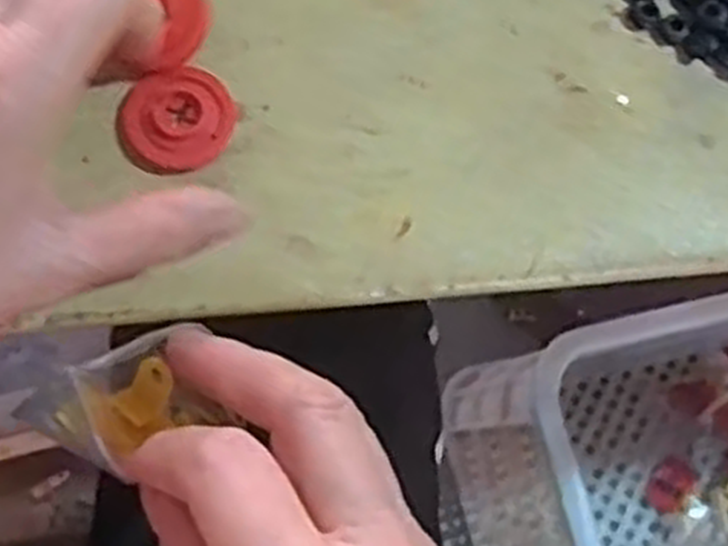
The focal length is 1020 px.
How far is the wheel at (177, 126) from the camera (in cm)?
30.8
